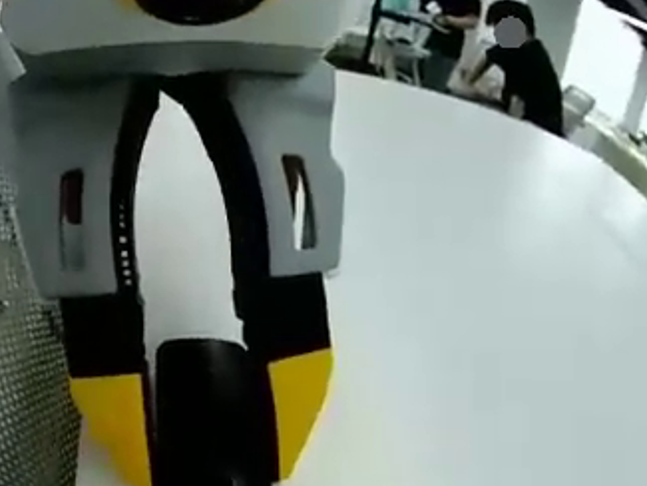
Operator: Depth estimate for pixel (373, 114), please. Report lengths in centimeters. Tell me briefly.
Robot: Measured from the camera, pixel (373, 114) is 54.9 cm away.
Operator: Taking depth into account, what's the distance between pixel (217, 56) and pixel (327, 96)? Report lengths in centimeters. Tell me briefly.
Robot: The 3D distance between pixel (217, 56) and pixel (327, 96) comes to 3.6 cm.
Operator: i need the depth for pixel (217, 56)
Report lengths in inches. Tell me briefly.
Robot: Pixel (217, 56) sits 3.8 in from the camera.
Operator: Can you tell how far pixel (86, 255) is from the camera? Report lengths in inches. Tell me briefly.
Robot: The distance between the lens and pixel (86, 255) is 3.8 in.
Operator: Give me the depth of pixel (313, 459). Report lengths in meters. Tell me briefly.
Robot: From the lens, pixel (313, 459) is about 0.141 m away.
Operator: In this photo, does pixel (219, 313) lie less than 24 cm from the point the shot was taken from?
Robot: Yes.
